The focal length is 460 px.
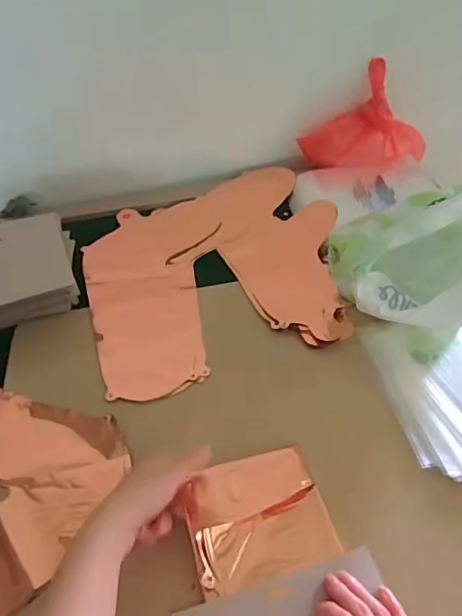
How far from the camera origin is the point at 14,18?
964mm

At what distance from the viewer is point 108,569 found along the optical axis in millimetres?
361

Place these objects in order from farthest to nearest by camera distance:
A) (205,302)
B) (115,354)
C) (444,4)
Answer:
(444,4) → (205,302) → (115,354)

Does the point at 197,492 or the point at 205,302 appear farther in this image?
the point at 205,302

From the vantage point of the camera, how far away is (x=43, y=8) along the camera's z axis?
28.60 inches

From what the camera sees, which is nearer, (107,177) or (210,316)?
(210,316)

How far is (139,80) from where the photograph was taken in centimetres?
83.4

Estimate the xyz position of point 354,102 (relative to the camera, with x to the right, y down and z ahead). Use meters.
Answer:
(0.238, -0.395, 0.892)

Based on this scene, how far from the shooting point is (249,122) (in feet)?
3.000

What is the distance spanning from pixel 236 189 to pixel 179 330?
1.131 feet

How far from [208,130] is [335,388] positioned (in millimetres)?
581

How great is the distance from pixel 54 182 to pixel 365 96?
0.601m

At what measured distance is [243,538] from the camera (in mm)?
446

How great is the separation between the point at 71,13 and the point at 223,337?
58.4 cm

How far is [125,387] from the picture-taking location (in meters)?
0.585

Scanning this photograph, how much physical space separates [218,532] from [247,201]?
1.891ft

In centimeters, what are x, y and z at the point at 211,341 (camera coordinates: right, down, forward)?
(-2.7, 4.6, 63.2)

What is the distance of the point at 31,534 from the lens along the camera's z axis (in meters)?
0.468

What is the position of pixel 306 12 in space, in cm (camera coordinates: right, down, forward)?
(13.7, -53.9, 84.5)

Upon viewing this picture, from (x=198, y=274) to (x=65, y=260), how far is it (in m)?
0.202

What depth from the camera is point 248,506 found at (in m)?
0.461

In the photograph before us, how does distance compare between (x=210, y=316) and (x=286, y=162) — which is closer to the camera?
(x=210, y=316)

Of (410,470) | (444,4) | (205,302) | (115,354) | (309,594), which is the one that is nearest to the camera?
(309,594)
